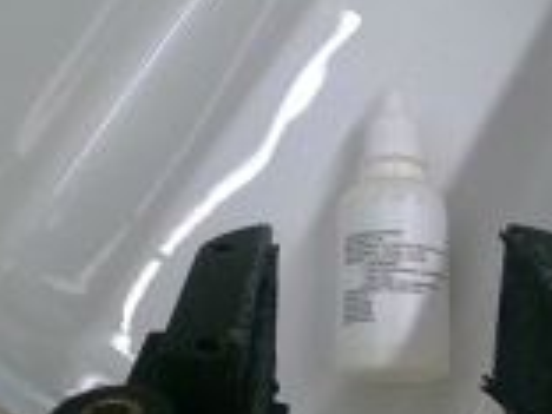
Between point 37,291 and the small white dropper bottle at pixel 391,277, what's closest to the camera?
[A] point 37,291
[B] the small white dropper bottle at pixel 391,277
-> B
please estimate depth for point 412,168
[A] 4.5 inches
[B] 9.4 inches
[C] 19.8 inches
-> B
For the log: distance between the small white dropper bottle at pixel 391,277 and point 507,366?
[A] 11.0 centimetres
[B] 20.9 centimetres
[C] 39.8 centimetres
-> A
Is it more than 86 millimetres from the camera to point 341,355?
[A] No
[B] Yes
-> B
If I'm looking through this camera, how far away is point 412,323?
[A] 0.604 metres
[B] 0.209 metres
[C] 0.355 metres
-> B
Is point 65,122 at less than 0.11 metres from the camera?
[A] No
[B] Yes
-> A
